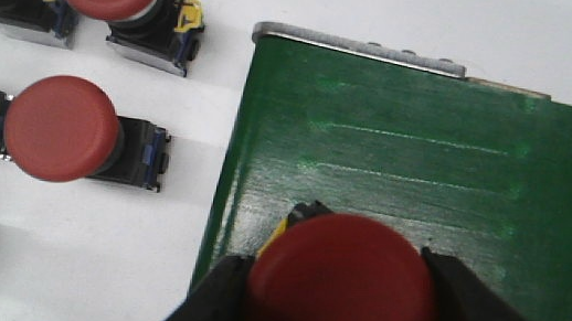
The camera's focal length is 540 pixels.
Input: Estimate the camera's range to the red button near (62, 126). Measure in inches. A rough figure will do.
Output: about 7 inches
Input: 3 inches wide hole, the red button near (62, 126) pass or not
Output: yes
